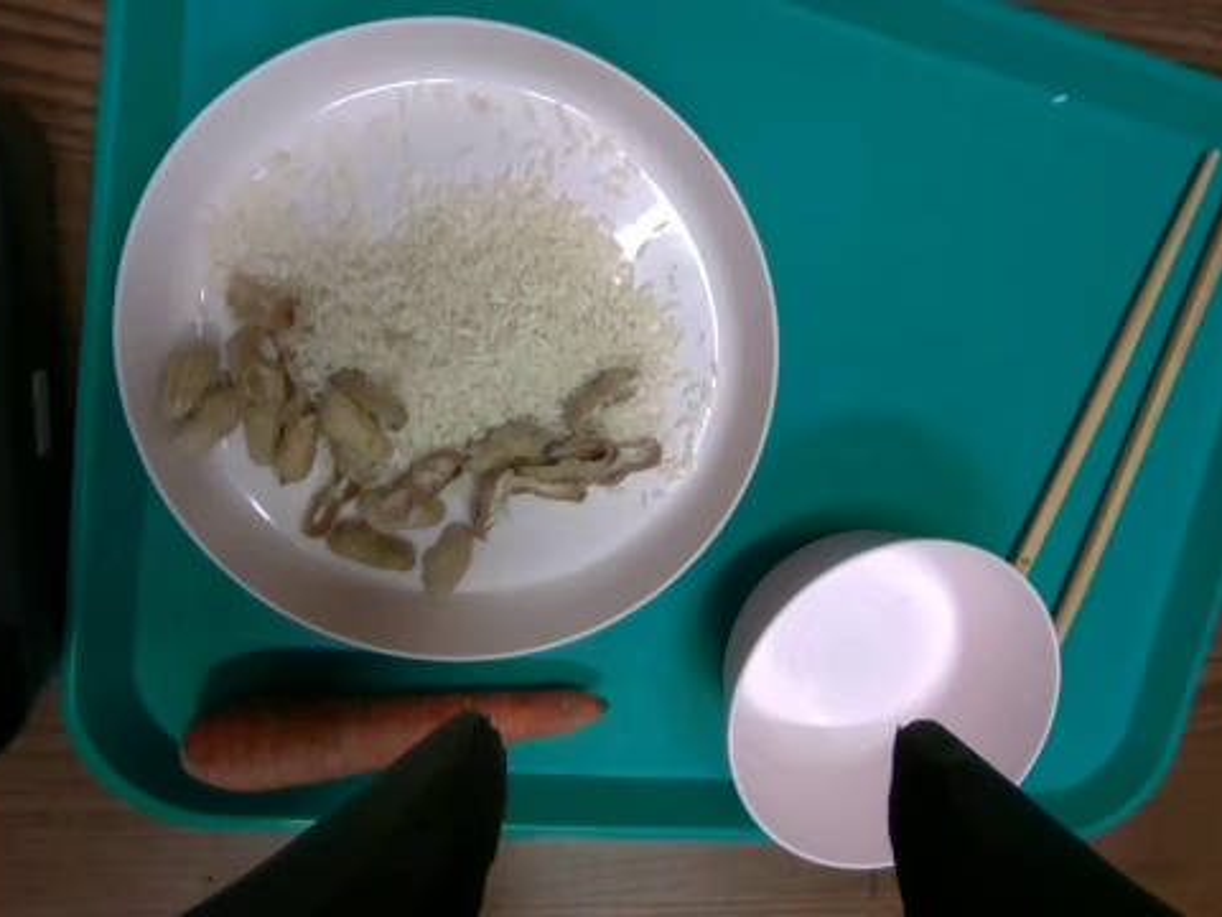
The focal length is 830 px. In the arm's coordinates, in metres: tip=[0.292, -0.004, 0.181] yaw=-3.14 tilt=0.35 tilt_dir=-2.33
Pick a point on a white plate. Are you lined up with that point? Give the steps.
White plate: pixel (446, 98)
Spot straight below the gripper: (560, 460)
Gap right in the image ≈ -0.031 m
Gap up in the image ≈ 0.106 m
Image right, in the arm's axes = (cos(yaw), sin(yaw)) = (cos(-3.14), sin(-3.14)) = (-1.000, -0.002)
Image up, in the arm's axes = (-sin(yaw), cos(yaw)) = (0.002, -1.000)
Move = gap right × image right + gap up × image up = -0.031 × (-1.000, -0.002) + 0.106 × (0.002, -1.000) = (0.031, -0.106) m
New position = tip + move = (0.292, -0.004) + (0.031, -0.106) = (0.323, -0.110) m
Distance to move = √(0.031² + (-0.106)²) = 0.110 m
Lined up (within 0.02 m)? 0.110 ≥ 0.02, so no
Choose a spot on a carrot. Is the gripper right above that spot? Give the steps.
Carrot: pixel (281, 742)
Spot straight below the gripper: (560, 460)
Gap right in the image ≈ -0.087 m
Gap up in the image ≈ -0.083 m
Image right, in the arm's axes = (cos(yaw), sin(yaw)) = (cos(-3.14), sin(-3.14)) = (-1.000, -0.002)
Image up, in the arm's axes = (-sin(yaw), cos(yaw)) = (0.002, -1.000)
Move = gap right × image right + gap up × image up = -0.087 × (-1.000, -0.002) + (-0.083) × (0.002, -1.000) = (0.087, 0.083) m
New position = tip + move = (0.292, -0.004) + (0.087, 0.083) = (0.379, 0.079) m
Distance to move = √(0.087² + 0.083²) = 0.120 m
Lined up (within 0.02 m)? 0.120 ≥ 0.02, so no
